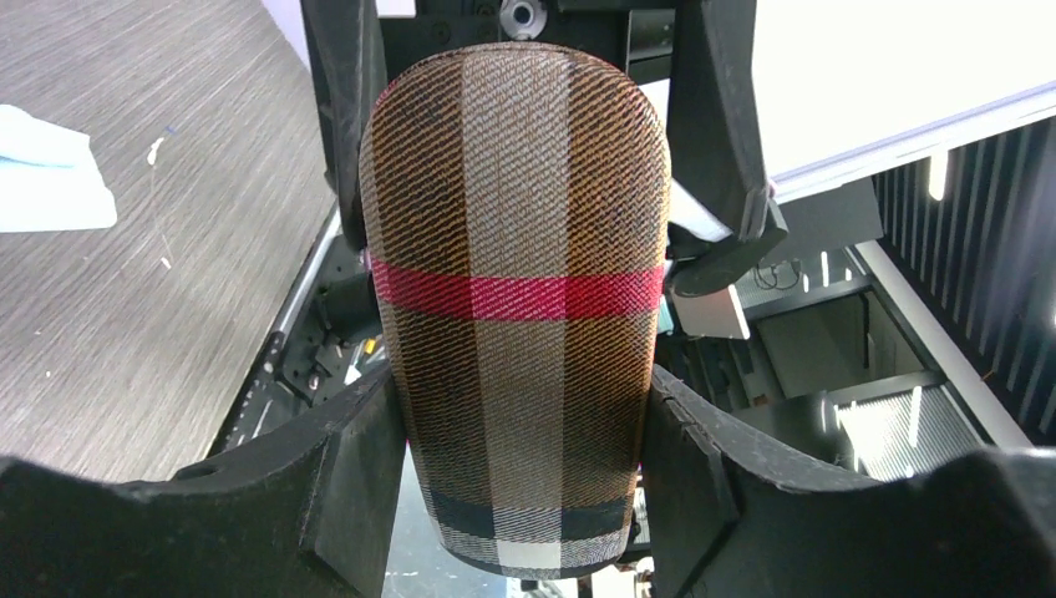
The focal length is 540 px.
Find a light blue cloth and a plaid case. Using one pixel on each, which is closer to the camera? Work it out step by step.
Light blue cloth: pixel (56, 198), depth ≈ 32.2 cm
Plaid case: pixel (514, 162), depth ≈ 9.4 cm
Compare the depths: 9.4 < 32.2
Answer: plaid case
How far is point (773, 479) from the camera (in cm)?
6.4
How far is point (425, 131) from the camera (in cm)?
9.3
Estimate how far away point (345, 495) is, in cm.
9.5
